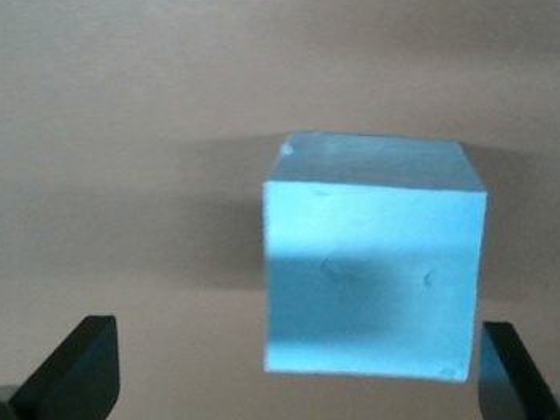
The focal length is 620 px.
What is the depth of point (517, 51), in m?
0.209
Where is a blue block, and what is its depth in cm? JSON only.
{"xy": [373, 221], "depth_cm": 16.4}
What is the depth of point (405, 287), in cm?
16.9
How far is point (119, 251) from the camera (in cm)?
23.2
